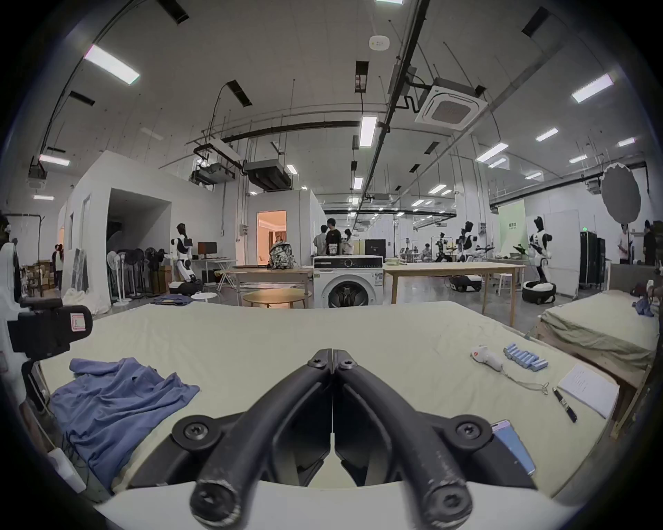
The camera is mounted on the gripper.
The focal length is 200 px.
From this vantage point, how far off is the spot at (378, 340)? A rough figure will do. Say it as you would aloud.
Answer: sixty-eight centimetres
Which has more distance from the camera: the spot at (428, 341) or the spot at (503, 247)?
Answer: the spot at (503, 247)
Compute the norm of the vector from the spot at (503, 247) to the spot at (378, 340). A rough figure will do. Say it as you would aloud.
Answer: five hundred thirty-four centimetres
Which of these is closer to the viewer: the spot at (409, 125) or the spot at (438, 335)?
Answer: the spot at (438, 335)
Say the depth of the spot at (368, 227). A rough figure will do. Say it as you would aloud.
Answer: eight hundred thirty-nine centimetres
